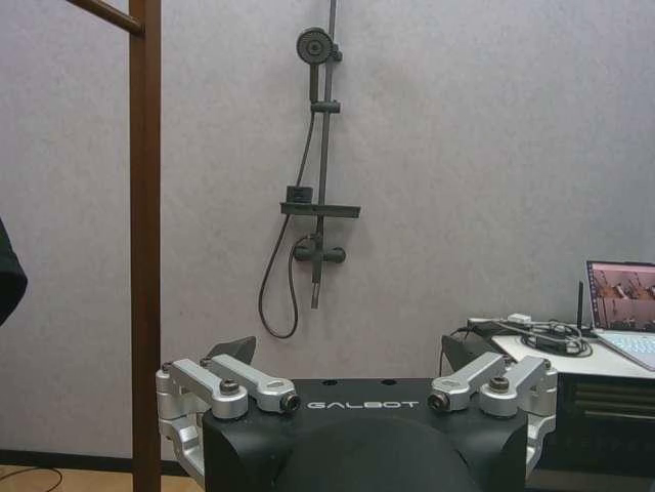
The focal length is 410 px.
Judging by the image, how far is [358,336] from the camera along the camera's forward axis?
1563 millimetres

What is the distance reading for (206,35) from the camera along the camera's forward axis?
1471 mm

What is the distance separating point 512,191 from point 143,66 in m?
1.283

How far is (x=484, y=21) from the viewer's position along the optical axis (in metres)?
1.434

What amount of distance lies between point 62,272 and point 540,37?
78.61 inches

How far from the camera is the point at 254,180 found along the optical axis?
1517mm

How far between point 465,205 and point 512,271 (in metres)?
0.307

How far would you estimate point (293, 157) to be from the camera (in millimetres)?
1504

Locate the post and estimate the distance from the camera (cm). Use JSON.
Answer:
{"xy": [144, 247], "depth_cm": 72.9}

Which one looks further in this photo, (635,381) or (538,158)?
(538,158)

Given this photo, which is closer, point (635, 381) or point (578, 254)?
point (635, 381)

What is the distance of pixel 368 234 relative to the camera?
59.98 inches

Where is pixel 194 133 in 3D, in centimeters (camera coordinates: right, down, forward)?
(-50.4, -44.5, 150.7)

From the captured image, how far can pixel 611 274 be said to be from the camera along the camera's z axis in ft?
4.350

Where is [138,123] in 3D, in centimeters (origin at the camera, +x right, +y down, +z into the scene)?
(-32.7, -22.1, 68.8)

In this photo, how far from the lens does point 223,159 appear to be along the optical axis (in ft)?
4.964

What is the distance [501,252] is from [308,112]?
89.1 cm
